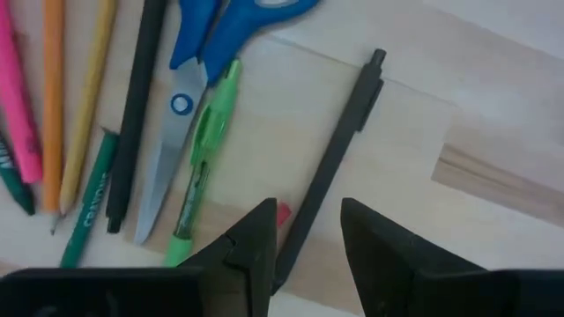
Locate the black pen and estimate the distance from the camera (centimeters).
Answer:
(330, 163), 15.5 centimeters

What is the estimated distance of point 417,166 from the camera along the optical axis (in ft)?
0.53

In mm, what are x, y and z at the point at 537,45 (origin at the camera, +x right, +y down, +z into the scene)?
(141, -64, 156)

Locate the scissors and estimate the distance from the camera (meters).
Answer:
(207, 53), 0.142 meters

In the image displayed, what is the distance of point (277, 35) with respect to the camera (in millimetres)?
149

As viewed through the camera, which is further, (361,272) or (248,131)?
(248,131)

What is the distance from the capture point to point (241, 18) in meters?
0.14

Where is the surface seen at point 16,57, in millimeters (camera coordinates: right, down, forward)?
(-133, -52, 142)

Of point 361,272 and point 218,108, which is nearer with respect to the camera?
point 361,272

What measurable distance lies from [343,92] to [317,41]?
3.0cm

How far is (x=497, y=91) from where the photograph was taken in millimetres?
158

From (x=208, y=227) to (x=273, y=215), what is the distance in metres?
0.08

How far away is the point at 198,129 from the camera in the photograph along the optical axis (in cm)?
14.8

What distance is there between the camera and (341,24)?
15.0 centimetres

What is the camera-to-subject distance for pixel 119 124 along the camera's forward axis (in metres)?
0.15

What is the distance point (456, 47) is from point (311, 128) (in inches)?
3.56

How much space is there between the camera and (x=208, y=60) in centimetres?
14.3

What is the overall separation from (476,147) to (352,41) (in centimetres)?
9.2

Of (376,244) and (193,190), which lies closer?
(376,244)
